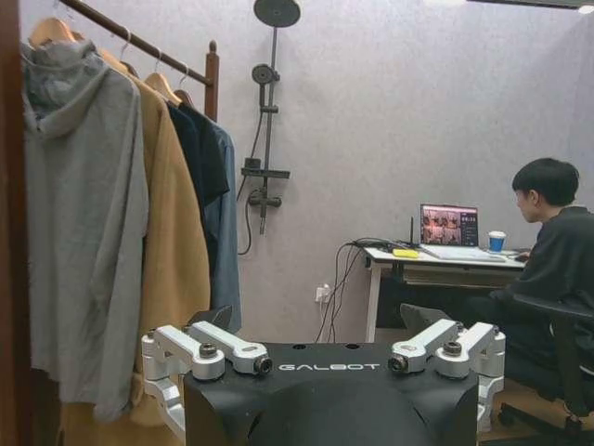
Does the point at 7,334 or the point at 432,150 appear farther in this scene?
the point at 432,150

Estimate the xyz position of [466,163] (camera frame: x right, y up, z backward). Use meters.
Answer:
(1.004, 0.384, -2.182)

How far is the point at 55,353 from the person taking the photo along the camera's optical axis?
2.340 feet

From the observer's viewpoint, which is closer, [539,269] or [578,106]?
[539,269]

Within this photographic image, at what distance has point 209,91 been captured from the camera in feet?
4.279

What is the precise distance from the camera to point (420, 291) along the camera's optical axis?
204.9 centimetres

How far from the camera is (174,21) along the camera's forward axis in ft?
6.705

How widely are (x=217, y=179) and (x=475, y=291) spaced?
148.9cm

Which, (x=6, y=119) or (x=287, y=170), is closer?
(x=6, y=119)

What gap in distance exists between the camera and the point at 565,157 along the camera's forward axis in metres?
2.161

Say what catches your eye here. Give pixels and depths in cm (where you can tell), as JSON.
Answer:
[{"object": "teal garment", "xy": [225, 214]}, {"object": "shower stand", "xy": [267, 112], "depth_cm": 206.4}]

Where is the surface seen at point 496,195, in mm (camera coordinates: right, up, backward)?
(1198, 197, -2208)

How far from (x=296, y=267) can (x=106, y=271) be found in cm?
163.3

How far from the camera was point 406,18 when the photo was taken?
6.809ft

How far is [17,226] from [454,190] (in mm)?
2129

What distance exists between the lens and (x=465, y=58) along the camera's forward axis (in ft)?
6.925

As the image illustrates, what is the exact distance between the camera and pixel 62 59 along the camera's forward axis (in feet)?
2.108

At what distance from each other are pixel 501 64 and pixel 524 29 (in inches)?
9.19
